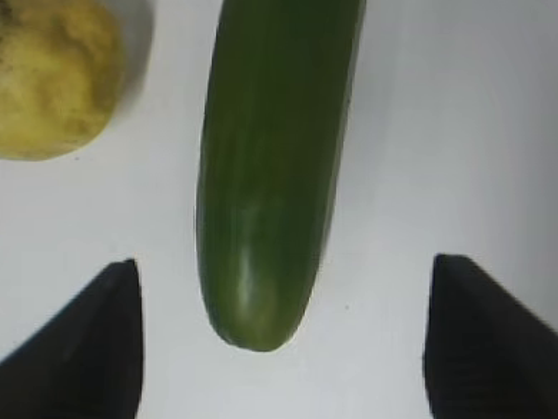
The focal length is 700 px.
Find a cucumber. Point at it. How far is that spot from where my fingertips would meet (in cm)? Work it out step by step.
Where the fingertips would meet: at (282, 304), depth ≈ 12.1 cm
Cucumber: at (281, 76), depth ≈ 22.2 cm
Forward = object depth - fingertip depth = 22.2 - 12.1 = 10.1 cm
Right of the fingertips ≈ -0.1 cm
Down from the fingertips ≈ -5.1 cm
Distance = √(forward² + right² + down²) = √(10.1² + (-0.1)² + (-5.1)²) = 11.3 cm
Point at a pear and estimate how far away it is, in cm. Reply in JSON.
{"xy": [10, 53], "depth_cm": 21.3}
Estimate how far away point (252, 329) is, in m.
0.23
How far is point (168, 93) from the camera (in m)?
0.27
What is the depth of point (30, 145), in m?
0.23
